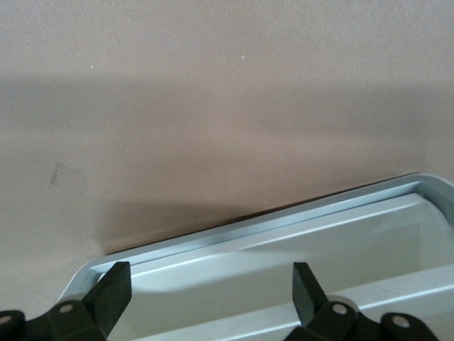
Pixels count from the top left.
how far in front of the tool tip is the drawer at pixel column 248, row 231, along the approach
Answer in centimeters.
The forward distance from the fingertips along the gripper's pointing direction to the drawer at pixel column 248, row 231 is 5 centimeters.
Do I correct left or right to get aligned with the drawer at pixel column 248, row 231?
To center on the drawer at pixel column 248, row 231, the arm must translate right.
